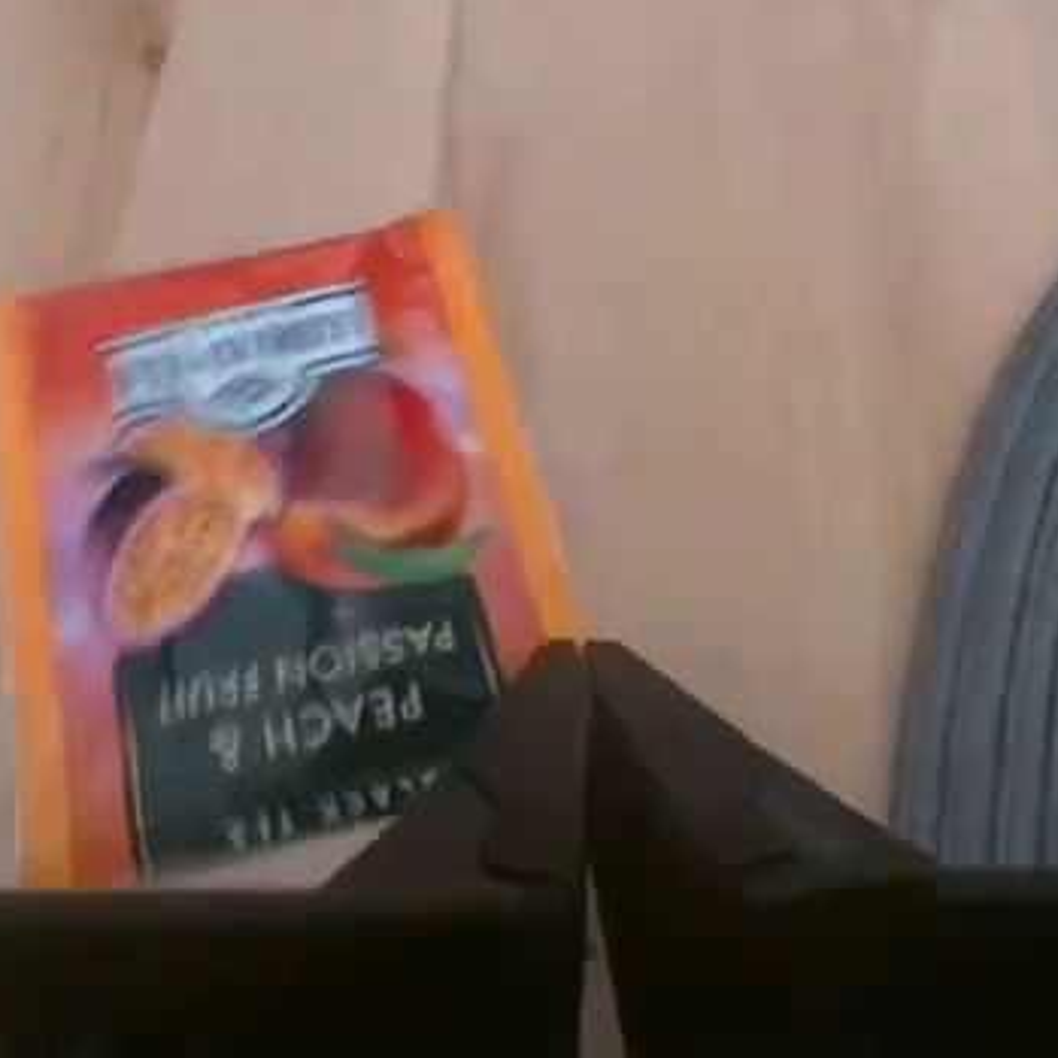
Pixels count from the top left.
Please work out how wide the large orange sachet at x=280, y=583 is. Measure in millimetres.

I'd say 65 mm.

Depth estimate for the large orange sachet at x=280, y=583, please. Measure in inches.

The large orange sachet at x=280, y=583 sits about 4.5 in away.

